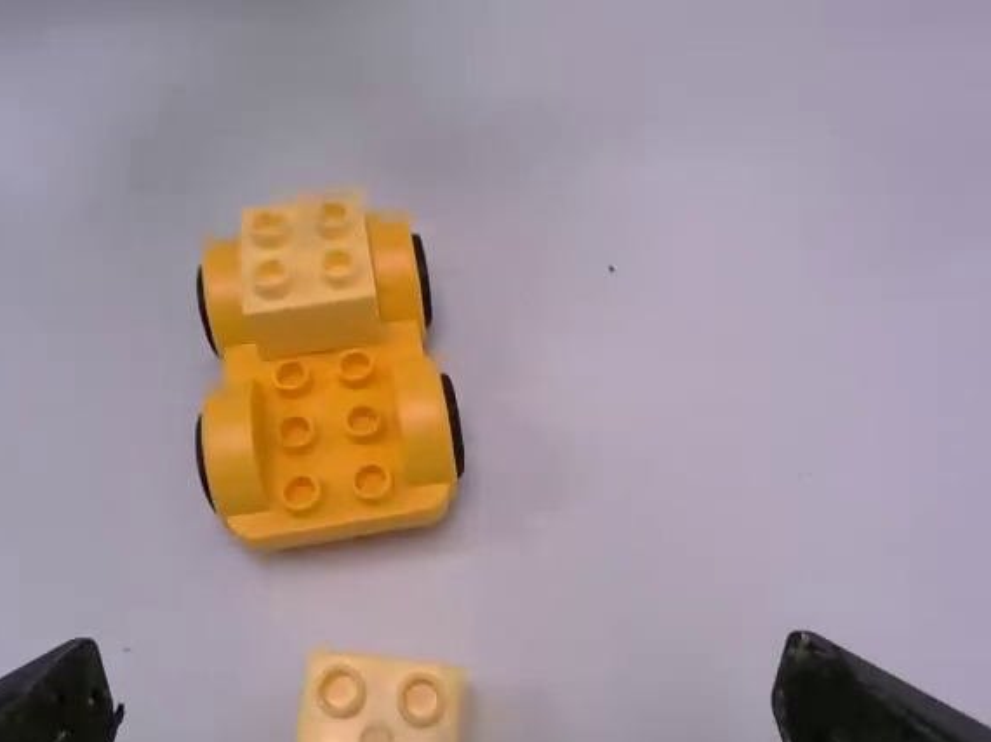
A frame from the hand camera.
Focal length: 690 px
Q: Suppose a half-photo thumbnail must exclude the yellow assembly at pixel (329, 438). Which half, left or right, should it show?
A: Right
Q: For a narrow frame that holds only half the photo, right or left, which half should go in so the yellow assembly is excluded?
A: Right
